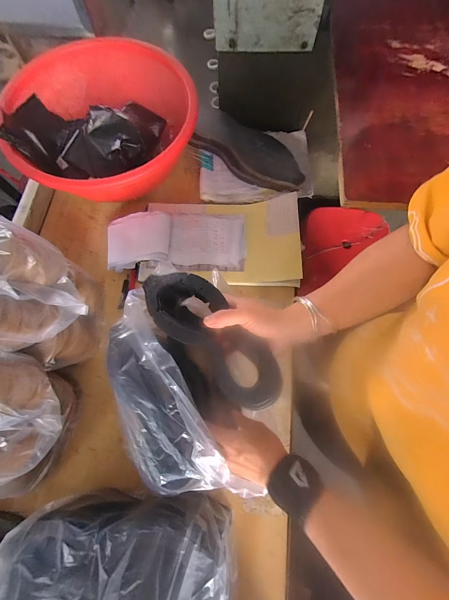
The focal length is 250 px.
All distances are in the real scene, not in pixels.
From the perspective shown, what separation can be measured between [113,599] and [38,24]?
287.1 cm

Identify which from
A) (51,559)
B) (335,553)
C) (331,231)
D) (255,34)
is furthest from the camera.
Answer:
(331,231)

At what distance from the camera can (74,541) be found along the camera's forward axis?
29.5 cm

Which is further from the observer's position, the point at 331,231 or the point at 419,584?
the point at 331,231

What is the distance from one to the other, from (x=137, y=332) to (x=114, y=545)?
265 millimetres

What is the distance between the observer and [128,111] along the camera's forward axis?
24.90 inches

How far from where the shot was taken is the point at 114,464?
44.3cm

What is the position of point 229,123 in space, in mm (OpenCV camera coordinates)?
(11, -428, 628)

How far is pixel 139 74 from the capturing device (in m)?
0.623

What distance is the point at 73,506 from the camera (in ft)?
1.144

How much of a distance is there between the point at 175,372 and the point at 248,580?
0.365 m

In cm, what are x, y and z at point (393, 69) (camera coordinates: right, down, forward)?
(28.8, -39.2, 44.7)

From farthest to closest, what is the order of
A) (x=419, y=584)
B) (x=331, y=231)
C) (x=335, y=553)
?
1. (x=331, y=231)
2. (x=335, y=553)
3. (x=419, y=584)

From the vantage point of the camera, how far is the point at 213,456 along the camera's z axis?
332mm

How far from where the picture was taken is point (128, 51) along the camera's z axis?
599mm

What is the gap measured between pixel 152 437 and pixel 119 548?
0.406ft

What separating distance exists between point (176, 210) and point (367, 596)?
0.660 m

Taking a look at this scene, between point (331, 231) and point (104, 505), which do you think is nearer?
point (104, 505)

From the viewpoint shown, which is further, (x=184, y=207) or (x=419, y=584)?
(x=184, y=207)

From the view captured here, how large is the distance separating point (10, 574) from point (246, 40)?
0.880 meters

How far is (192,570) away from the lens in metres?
0.293

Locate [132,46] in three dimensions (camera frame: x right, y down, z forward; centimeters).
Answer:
(-21.0, -57.6, 59.2)

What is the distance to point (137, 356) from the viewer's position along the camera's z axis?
1.255ft
